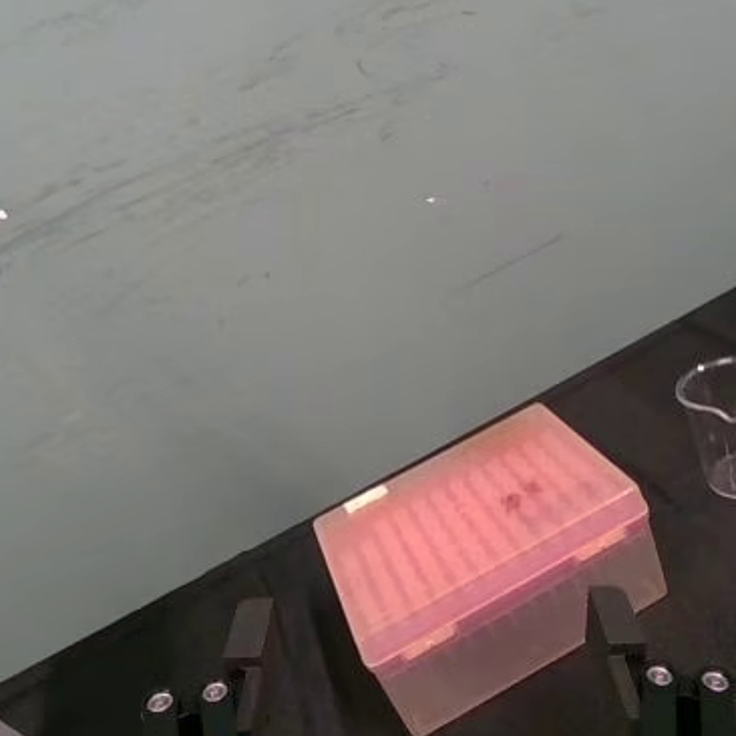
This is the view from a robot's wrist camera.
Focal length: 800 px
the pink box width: 11.5cm
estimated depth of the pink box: 29.7cm
